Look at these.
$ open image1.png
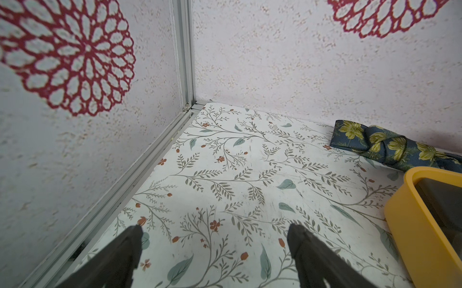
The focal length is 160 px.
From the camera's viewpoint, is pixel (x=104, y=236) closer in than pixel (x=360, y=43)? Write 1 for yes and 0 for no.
1

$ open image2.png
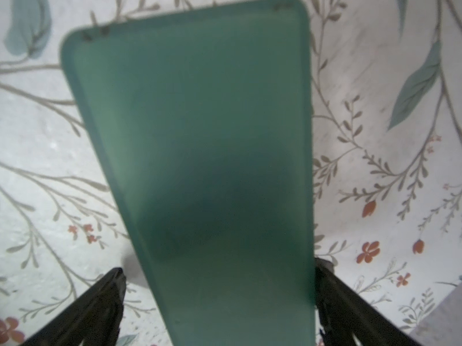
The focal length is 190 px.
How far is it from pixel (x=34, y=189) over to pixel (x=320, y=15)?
0.137 m

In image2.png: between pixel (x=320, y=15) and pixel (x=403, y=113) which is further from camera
Pixel (x=403, y=113)

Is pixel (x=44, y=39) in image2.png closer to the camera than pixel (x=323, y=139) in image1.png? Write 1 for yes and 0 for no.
1

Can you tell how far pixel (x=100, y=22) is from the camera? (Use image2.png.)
0.065 m

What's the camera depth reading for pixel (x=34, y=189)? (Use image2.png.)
0.076 m

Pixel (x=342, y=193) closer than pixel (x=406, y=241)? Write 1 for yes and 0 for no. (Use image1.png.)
0

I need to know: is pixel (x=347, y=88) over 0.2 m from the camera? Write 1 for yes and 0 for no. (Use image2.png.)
0

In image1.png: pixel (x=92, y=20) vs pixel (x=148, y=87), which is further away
Pixel (x=148, y=87)

